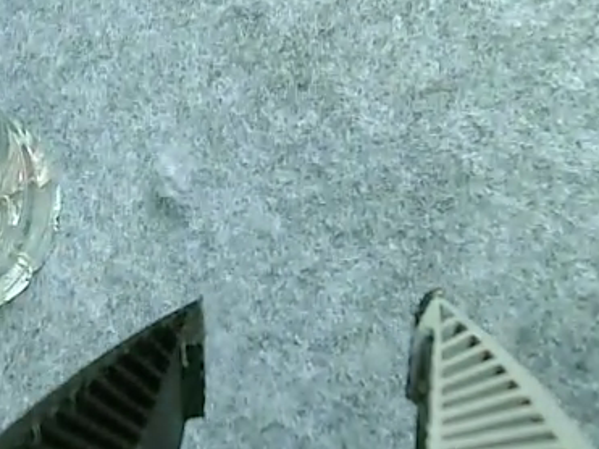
Input: Distance of the spot at pixel (401,430) from the lens?
Output: 16 centimeters.
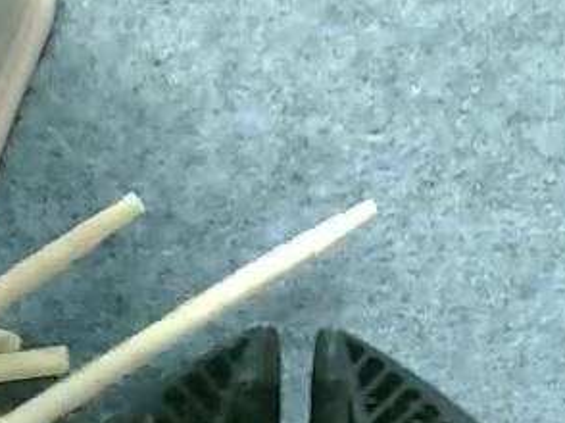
Input: Distance of the spot at pixel (302,56) from the lens?
Output: 19 centimeters.
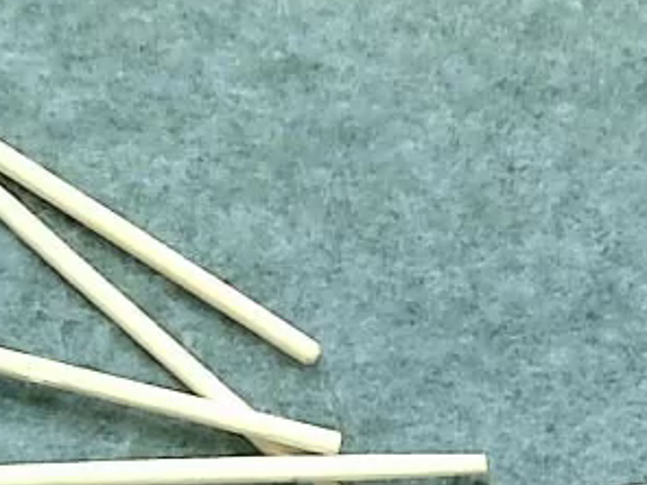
Input: Distance of the spot at pixel (68,16) from the lens?
Output: 23 centimeters.
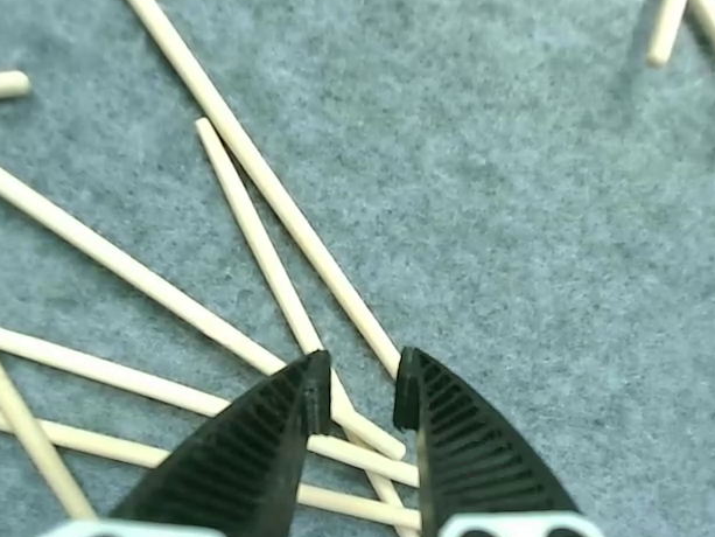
Input: Distance of the spot at pixel (221,121) from the lens?
Output: 14 centimeters.
